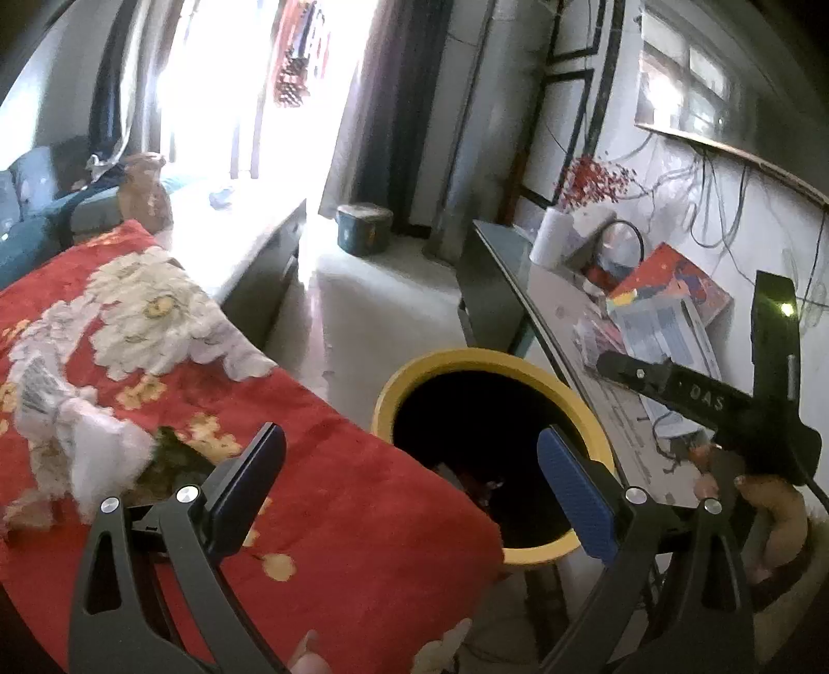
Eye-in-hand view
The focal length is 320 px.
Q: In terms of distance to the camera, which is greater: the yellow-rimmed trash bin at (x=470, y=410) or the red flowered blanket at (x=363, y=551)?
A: The yellow-rimmed trash bin is the farther one.
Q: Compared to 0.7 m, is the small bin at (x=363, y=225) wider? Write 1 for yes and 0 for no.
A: 0
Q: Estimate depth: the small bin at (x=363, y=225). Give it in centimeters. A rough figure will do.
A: 165 cm.
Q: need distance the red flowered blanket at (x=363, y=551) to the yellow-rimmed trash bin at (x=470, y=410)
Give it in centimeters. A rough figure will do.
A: Somewhere around 30 cm.
